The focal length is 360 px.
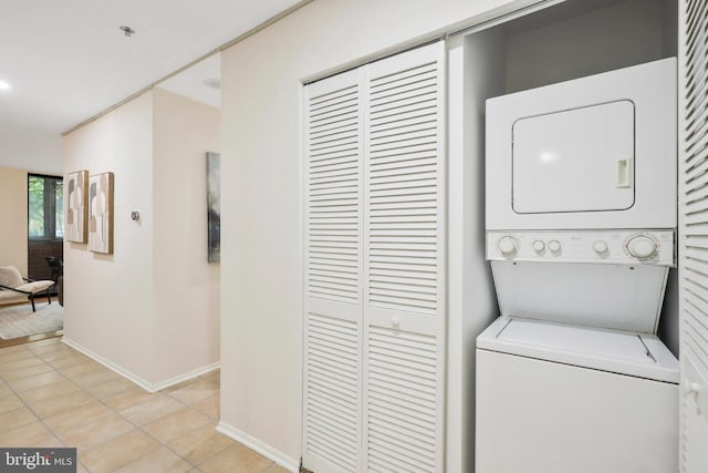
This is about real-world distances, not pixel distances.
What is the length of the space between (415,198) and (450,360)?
0.69 metres

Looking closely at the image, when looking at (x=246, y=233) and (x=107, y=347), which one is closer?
(x=246, y=233)

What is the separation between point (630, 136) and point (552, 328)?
78 cm

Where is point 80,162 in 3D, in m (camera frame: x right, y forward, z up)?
(-3.10, 4.10, 0.84)

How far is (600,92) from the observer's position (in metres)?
1.29

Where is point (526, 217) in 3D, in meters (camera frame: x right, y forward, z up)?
(0.68, 1.42, 0.07)

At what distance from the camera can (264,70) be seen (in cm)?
216

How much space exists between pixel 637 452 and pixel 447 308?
2.37ft

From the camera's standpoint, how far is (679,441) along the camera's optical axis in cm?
105

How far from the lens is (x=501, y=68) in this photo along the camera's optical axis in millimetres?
1862

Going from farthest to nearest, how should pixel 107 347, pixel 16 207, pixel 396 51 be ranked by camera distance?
pixel 16 207, pixel 107 347, pixel 396 51

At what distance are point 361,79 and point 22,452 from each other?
2.94 metres

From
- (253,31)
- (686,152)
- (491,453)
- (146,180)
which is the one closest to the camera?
(686,152)

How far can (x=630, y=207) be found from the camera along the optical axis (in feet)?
4.02

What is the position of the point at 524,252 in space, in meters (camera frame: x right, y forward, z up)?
(0.68, 1.43, -0.06)

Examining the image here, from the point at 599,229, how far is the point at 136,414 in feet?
10.2

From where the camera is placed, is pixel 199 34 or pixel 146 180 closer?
pixel 199 34

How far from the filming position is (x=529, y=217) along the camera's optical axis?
1.42 metres

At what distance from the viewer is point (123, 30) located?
2232 millimetres

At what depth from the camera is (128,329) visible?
3.33m

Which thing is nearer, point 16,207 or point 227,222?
point 227,222

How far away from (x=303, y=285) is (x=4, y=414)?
8.52 ft

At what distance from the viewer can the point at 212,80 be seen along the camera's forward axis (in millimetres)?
2934
